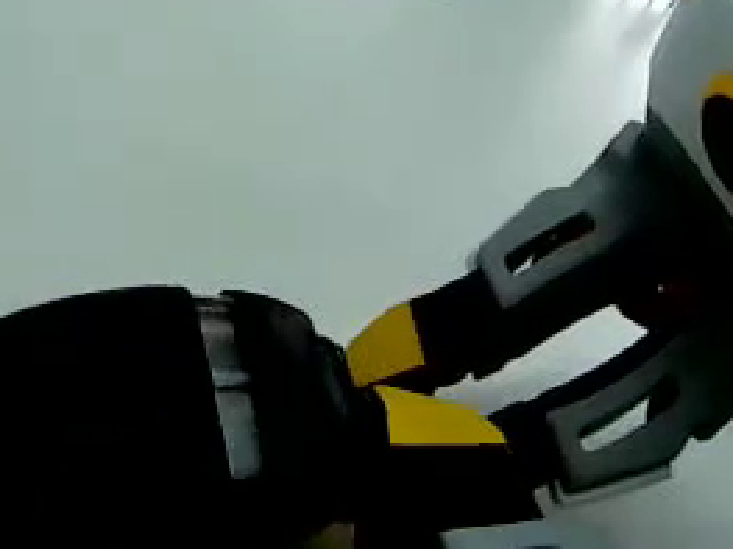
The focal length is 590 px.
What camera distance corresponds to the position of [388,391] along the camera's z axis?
121mm

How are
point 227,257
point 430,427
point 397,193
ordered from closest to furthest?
1. point 430,427
2. point 227,257
3. point 397,193

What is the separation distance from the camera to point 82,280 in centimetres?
17.9

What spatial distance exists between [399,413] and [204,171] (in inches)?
6.20

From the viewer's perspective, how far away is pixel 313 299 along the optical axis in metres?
0.22

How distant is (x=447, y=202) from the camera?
0.977 ft

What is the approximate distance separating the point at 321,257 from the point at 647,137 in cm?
13.3

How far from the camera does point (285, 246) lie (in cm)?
23.0

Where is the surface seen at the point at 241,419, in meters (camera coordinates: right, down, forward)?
(-0.018, 0.023, 0.088)

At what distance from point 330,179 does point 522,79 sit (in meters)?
0.25

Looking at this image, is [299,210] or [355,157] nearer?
[299,210]

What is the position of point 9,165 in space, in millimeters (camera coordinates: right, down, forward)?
(-131, -37, 186)

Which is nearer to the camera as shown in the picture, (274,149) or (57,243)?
(57,243)

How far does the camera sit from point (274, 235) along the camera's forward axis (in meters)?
0.23

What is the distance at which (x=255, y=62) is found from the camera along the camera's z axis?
0.960 feet

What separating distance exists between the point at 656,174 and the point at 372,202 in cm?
14.3

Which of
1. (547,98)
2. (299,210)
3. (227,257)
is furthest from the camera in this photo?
(547,98)

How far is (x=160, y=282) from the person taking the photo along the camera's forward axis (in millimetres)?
194

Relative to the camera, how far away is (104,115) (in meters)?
0.22

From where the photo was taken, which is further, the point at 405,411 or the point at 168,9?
the point at 168,9

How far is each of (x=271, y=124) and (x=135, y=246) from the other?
0.10 m

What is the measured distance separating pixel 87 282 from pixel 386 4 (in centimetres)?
33.3

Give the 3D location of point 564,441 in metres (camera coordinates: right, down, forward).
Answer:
(0.052, 0.043, 0.139)
